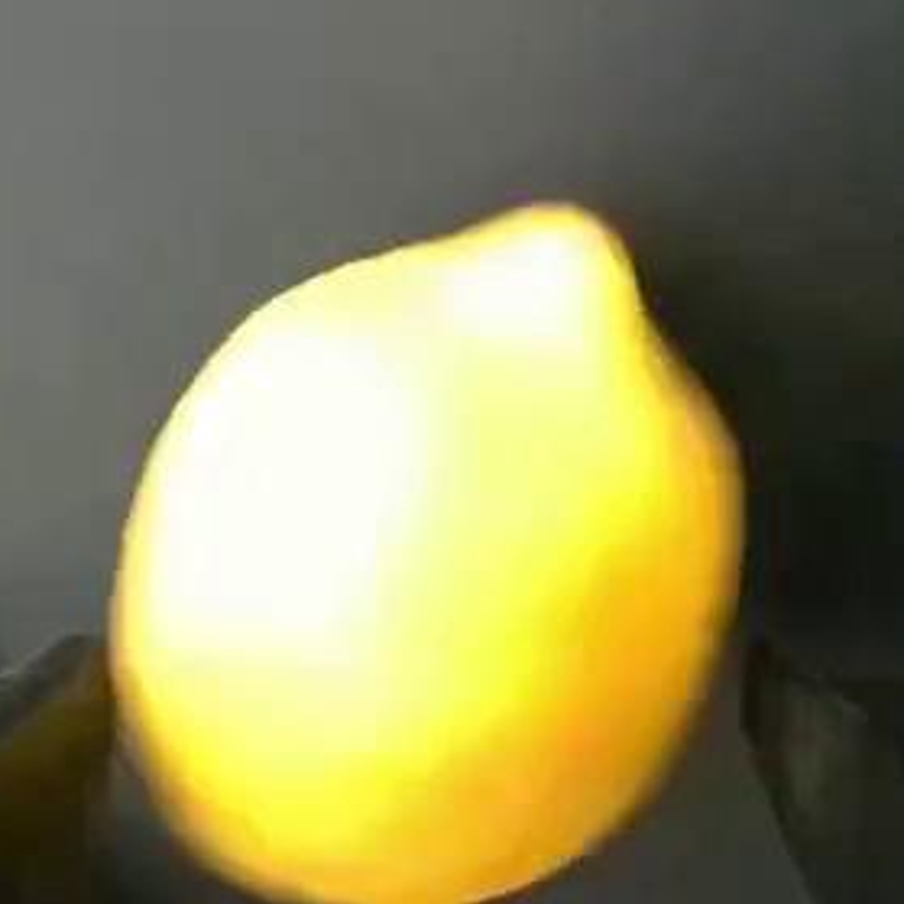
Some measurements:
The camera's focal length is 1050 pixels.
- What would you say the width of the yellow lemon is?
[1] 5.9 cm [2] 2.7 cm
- [1]
